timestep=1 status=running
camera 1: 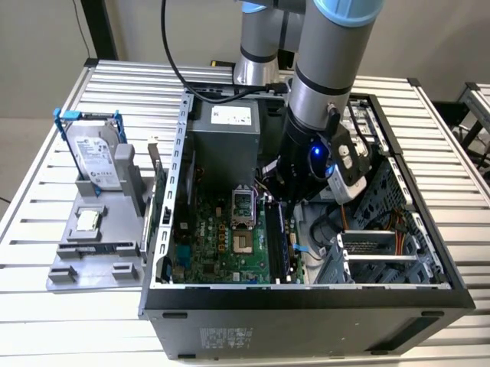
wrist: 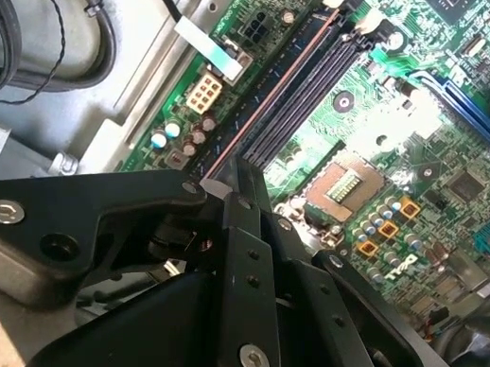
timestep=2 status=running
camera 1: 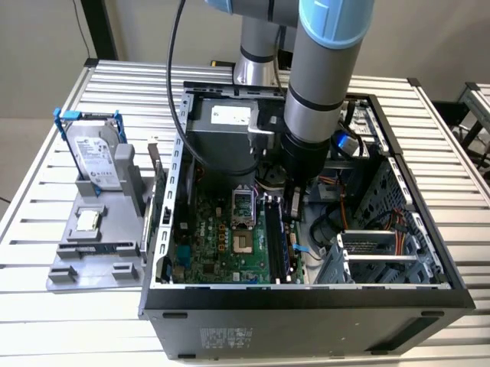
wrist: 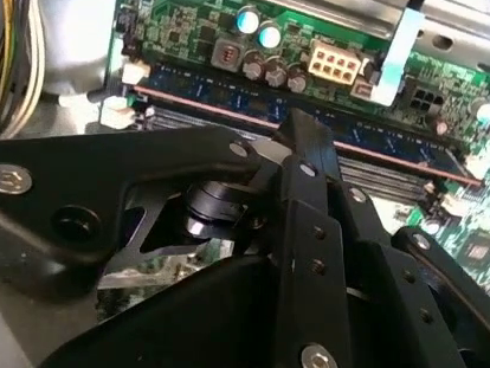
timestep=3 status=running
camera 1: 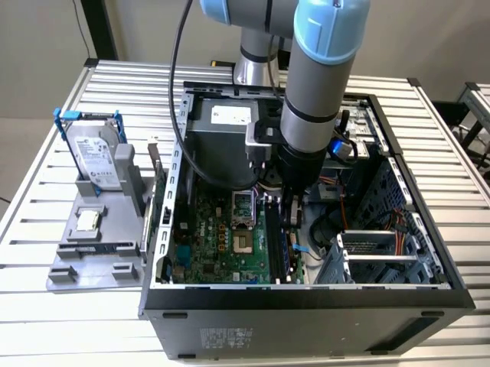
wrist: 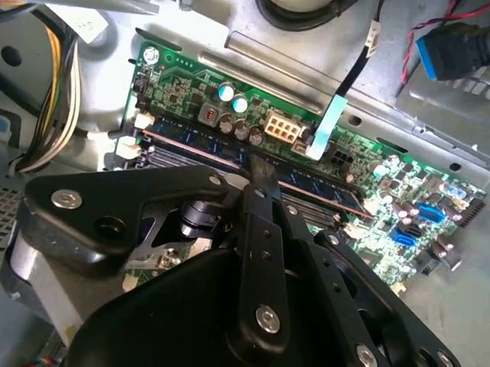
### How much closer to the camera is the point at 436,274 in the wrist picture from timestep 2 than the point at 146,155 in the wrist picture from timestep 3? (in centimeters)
7.2 centimeters

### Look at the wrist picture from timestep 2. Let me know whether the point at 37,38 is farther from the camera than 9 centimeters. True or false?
true

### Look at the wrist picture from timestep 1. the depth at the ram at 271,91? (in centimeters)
approximately 17.1 centimeters

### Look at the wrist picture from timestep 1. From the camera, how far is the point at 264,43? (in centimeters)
approximately 18.8 centimeters

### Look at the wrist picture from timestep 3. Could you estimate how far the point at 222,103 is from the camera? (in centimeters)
approximately 16.9 centimeters

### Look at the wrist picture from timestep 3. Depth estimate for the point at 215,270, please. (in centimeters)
approximately 8.0 centimeters

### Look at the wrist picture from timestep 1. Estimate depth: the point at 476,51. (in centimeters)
approximately 20.2 centimeters

